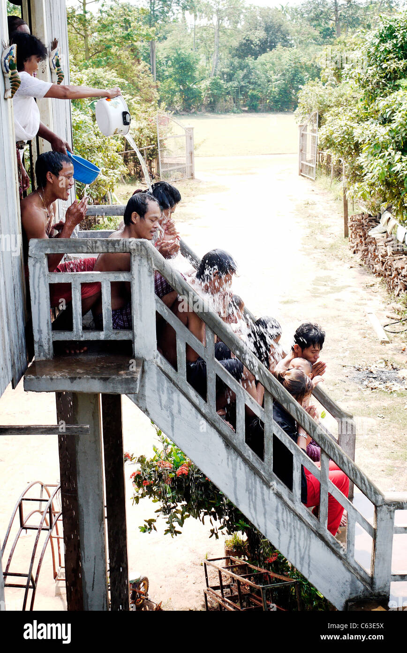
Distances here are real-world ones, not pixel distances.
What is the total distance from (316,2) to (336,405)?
176 ft

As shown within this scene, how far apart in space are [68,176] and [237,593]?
3.52m

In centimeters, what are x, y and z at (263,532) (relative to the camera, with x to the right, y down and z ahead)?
(35, 119, 383)

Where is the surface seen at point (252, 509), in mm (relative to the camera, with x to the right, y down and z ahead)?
(278, 1043, 3803)

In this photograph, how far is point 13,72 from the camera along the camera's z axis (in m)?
3.34

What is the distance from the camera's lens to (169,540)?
651cm

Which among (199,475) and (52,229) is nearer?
(52,229)

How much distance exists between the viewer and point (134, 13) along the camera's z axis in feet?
87.4

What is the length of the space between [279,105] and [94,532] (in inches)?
2043

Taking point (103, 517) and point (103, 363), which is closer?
point (103, 363)

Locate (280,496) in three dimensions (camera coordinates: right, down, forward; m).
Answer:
(0.44, 0.97, 3.80)

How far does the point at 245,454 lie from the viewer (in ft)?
12.2

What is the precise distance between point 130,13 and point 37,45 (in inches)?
971

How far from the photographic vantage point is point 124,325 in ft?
12.3

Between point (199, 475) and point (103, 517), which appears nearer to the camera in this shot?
point (103, 517)

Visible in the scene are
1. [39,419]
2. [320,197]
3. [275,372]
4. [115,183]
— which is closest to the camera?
[275,372]

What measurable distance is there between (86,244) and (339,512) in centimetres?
241

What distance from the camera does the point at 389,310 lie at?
1215 centimetres

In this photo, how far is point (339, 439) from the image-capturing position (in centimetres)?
500

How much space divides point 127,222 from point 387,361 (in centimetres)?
692

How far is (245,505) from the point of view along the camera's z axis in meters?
3.80

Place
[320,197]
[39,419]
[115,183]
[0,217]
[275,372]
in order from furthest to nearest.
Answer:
[320,197]
[115,183]
[39,419]
[275,372]
[0,217]

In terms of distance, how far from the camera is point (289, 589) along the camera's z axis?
5.38 meters
